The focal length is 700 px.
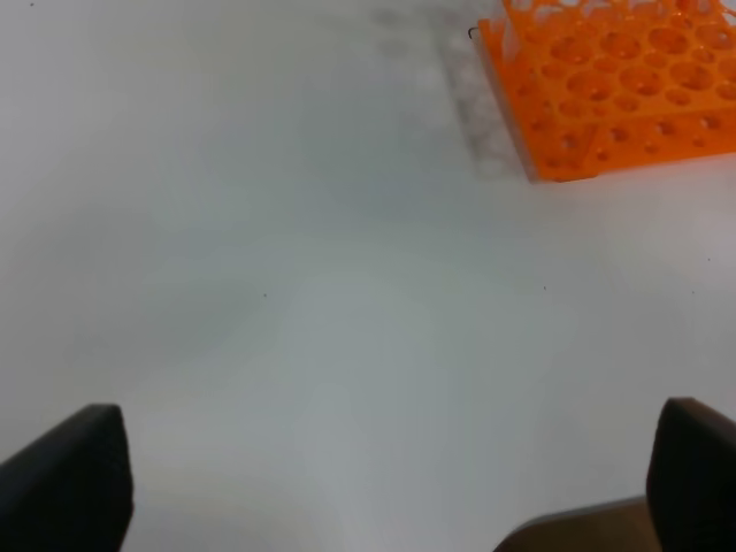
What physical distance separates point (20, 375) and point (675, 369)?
1.165 feet

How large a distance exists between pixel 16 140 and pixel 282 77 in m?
0.190

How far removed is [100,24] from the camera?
0.563 metres

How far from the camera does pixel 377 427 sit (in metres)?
0.369

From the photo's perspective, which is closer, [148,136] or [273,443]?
[273,443]

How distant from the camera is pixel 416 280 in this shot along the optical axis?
424 millimetres

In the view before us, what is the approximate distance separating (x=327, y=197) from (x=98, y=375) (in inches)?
7.02

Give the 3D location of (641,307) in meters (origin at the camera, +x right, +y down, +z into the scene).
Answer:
(0.160, 0.022, 0.413)

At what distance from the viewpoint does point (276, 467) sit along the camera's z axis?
13.96 inches

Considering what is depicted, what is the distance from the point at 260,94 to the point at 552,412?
1.012 feet

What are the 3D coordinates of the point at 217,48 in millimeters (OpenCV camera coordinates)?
(-117, -174, 551)

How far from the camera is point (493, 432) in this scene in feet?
1.208

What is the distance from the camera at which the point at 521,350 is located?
397mm

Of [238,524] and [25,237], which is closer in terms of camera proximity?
[238,524]

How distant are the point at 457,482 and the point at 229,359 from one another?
0.139m

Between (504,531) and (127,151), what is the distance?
0.340 meters

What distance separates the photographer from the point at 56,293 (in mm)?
407

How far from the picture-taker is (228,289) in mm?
416

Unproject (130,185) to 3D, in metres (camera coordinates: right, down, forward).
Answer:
(-0.155, -0.056, 0.462)

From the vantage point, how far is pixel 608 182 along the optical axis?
47.0 cm

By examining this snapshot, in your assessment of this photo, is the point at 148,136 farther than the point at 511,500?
Yes
